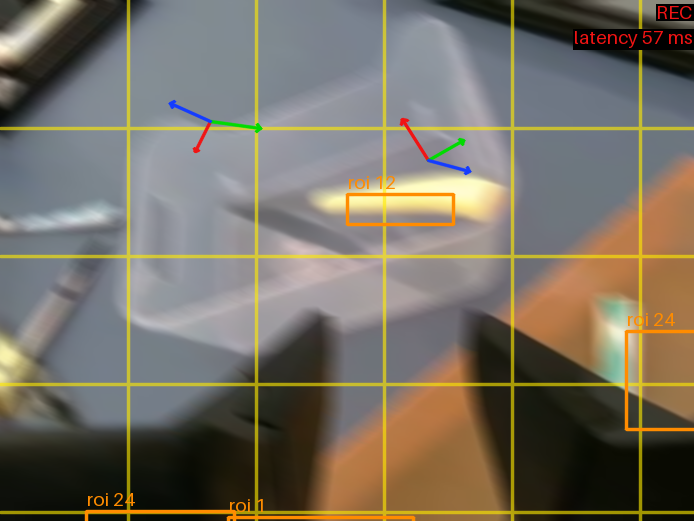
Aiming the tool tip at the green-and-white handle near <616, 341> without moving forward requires 0.11m right and 0.06m down.
